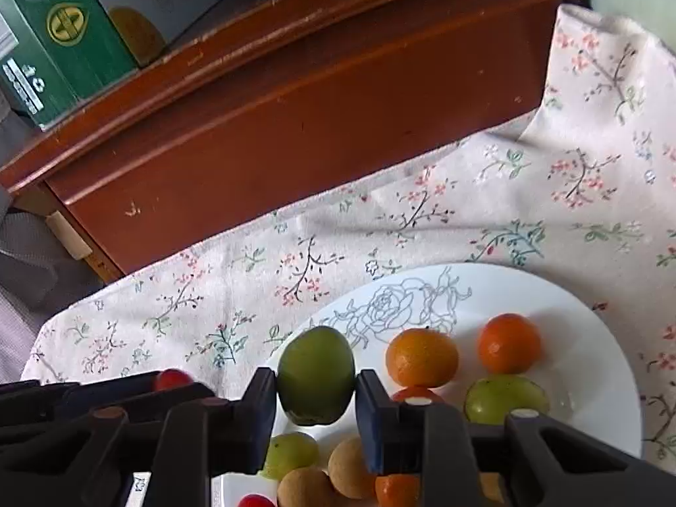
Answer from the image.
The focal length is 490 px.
Question: Consider the white plate near 584,373. Is the large orange near 419,358 to its right or its left in the image?
Answer: Left

Question: The large orange near 419,358 is the target. Does the green fruit near 317,367 need to go farther from the camera or closer to it to reach it? Answer with one word.
Answer: Farther

Question: Moving the green fruit near 317,367 horizontally to reach the white plate near 584,373: right or left?
Answer: Right

Question: From this view, does the large orange near 419,358 appear wider than 7.1 centimeters?
Answer: No

